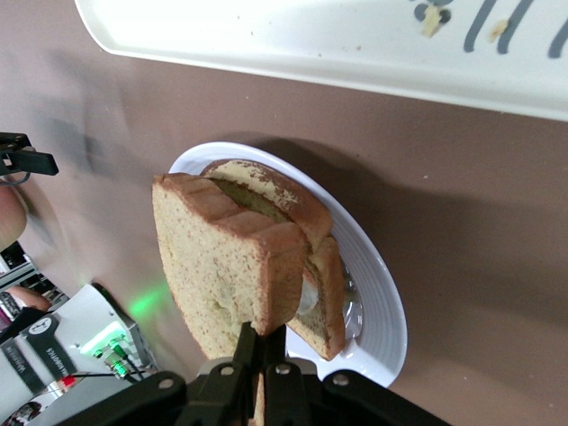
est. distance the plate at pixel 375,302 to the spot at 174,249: 12.5 cm
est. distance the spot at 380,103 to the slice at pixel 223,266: 11.3 cm
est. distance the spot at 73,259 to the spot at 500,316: 82.0 cm
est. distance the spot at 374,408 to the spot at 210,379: 5.2 cm
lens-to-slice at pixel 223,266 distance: 16.4 cm
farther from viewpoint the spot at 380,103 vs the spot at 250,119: the spot at 250,119
